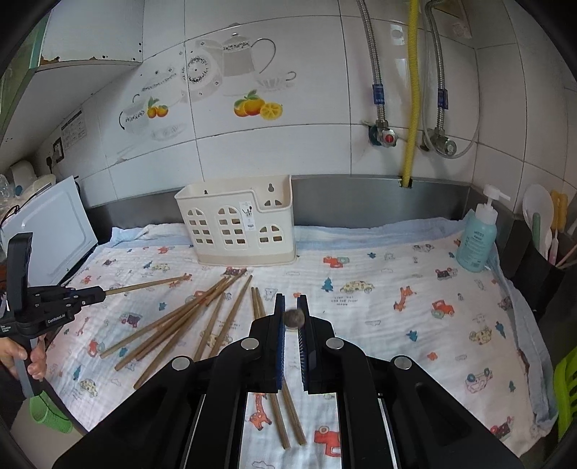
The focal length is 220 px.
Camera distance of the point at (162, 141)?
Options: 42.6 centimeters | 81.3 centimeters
42.6 centimeters

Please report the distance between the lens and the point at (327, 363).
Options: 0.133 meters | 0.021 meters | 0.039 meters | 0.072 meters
0.072 meters

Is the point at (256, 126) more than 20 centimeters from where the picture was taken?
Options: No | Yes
Yes

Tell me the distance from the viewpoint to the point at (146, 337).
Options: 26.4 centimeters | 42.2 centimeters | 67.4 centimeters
26.4 centimeters

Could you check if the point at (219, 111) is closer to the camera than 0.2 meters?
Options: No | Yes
No

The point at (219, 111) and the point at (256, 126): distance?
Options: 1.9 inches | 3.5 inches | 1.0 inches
3.5 inches

